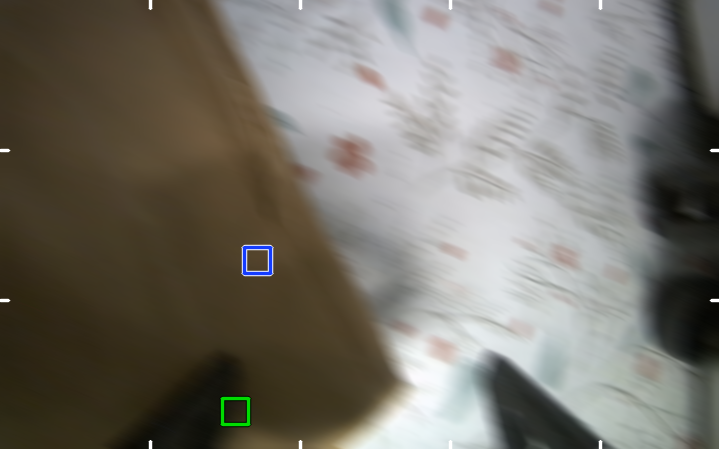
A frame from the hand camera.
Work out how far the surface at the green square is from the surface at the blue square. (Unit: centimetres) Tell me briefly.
Straight line: 5.1 centimetres.
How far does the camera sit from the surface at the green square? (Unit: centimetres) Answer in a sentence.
The depth is 9.1 centimetres.
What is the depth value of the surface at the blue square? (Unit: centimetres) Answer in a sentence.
The depth is 9.5 centimetres.
